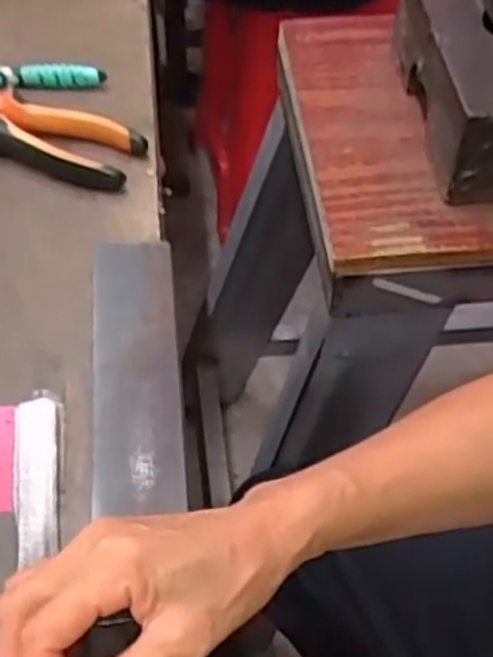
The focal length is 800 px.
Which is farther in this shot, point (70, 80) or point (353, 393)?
point (353, 393)

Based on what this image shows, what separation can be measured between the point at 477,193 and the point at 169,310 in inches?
10.19

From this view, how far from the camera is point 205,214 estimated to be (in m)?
1.590

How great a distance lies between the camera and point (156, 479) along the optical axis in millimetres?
422

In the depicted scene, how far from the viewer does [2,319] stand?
0.502 metres

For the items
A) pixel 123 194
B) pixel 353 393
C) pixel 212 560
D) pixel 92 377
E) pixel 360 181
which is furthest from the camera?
pixel 353 393

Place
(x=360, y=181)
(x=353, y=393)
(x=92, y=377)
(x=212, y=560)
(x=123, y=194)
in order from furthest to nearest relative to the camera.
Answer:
(x=353, y=393)
(x=360, y=181)
(x=123, y=194)
(x=92, y=377)
(x=212, y=560)

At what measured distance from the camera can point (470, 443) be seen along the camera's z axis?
0.394 metres

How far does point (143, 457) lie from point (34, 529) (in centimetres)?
6.7

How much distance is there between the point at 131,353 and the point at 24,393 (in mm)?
65

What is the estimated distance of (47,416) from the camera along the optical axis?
44.1 centimetres

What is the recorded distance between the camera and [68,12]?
70.8 centimetres

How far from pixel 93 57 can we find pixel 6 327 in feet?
1.006

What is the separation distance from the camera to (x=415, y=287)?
611 mm

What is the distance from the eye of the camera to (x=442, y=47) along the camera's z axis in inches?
23.69

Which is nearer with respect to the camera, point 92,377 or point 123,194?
point 92,377

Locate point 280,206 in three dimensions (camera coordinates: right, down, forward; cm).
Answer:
(3.8, -12.6, 86.8)

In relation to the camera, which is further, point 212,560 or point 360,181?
point 360,181

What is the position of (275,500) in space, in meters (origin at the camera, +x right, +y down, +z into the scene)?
(0.013, 0.078, 0.357)

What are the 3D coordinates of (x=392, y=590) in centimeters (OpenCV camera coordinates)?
(11.1, 20.0, 58.9)

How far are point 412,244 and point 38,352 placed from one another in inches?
10.87

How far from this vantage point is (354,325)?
0.637m

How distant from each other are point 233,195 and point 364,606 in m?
0.983
